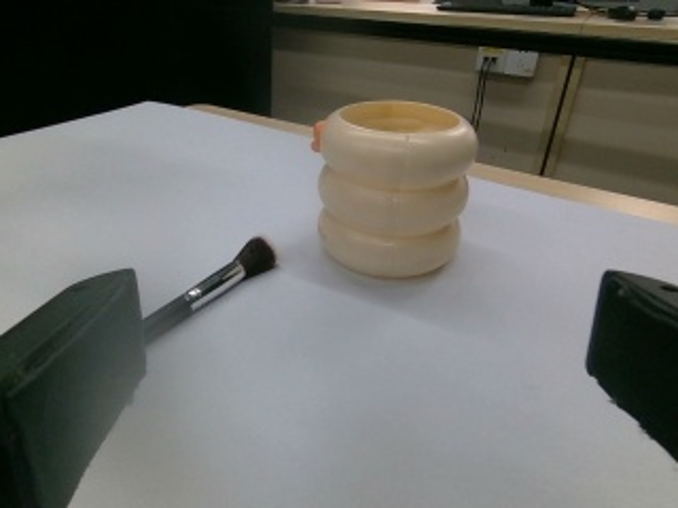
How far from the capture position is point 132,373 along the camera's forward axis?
3.10 inches

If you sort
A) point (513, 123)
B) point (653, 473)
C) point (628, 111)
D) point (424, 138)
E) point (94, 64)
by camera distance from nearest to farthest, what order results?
point (653, 473) → point (424, 138) → point (94, 64) → point (628, 111) → point (513, 123)

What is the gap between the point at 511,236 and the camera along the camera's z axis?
373 millimetres

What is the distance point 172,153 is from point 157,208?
0.456ft

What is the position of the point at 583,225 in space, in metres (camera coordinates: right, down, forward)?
(0.205, -0.024, 0.391)

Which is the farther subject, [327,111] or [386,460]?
[327,111]

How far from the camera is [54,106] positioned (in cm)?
89.1

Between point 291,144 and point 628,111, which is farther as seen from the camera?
point 628,111

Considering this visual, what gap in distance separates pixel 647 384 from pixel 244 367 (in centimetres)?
19.5

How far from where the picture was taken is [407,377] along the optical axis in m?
0.24

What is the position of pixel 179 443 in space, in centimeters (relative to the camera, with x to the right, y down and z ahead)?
(-7.1, 8.4, 20.1)

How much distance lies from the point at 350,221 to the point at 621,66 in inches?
53.48

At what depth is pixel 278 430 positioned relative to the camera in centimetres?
20.9

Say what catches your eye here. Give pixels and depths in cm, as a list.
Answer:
- cup (395, 189): 27.7 cm

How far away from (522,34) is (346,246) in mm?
959

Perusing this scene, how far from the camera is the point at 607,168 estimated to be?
55.78 inches

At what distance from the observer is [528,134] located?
1.47 m

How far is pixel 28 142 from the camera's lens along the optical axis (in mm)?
525
